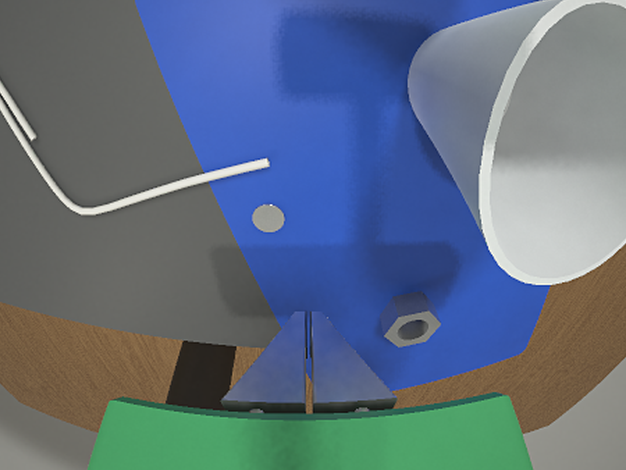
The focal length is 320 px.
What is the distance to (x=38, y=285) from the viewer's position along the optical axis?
8.65 inches

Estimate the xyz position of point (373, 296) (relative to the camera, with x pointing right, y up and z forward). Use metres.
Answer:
(0.044, -0.045, 0.226)

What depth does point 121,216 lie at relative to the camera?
0.594 ft

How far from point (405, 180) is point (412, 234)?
3.9cm

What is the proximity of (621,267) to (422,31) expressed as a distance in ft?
8.726

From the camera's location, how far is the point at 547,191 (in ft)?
0.365

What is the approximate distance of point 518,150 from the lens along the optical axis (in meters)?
0.132

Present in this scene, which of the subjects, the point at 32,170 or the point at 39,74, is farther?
the point at 32,170

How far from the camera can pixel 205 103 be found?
0.474 feet

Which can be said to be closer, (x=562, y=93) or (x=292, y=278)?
(x=562, y=93)

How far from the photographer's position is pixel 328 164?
6.58 inches

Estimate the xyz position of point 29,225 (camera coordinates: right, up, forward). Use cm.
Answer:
(-22.4, 0.7, 18.1)

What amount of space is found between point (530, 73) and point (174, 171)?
19.7 centimetres

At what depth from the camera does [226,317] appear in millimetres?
237

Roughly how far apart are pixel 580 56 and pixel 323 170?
0.138 meters

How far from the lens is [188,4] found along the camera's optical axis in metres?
0.115
